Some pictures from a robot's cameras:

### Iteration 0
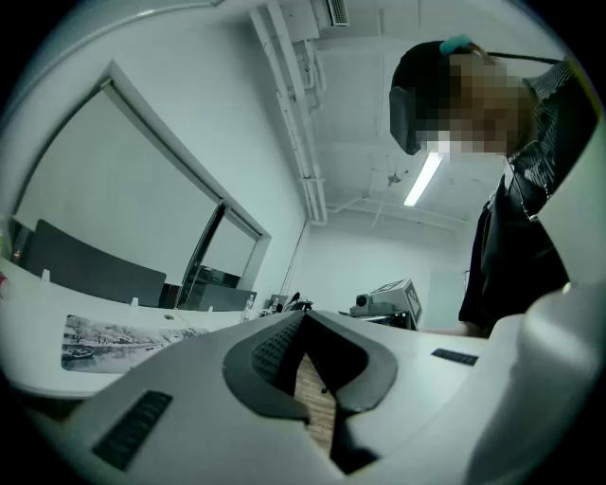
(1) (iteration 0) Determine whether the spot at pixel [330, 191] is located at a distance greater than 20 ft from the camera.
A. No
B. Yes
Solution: A

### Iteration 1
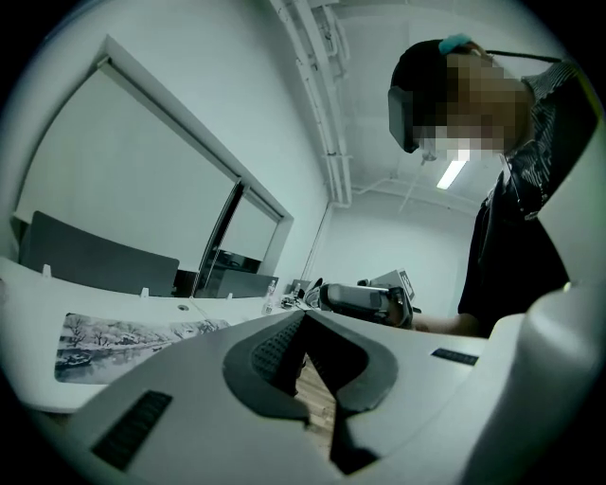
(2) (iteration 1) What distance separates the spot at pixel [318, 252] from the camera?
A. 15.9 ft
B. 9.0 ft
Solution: B
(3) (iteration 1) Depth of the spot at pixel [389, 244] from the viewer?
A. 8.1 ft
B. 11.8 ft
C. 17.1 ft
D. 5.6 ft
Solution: A
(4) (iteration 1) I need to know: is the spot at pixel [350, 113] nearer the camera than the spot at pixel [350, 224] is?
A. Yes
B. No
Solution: A
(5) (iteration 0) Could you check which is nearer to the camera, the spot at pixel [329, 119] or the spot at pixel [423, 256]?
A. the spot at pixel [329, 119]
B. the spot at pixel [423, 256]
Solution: A
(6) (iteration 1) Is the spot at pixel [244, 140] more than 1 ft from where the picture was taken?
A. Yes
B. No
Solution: A
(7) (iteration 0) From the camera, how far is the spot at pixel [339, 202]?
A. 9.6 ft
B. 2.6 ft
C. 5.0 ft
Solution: A
